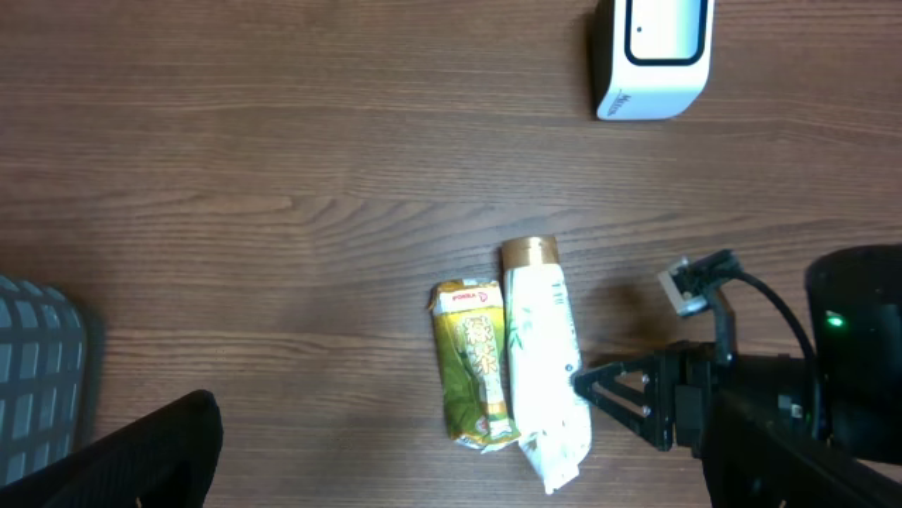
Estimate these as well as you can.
Compared with the jaws, the green packet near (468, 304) is off to the right.
Projected onto the approach axis, the distance from the fingertips to the green packet comes to 0.25 m.
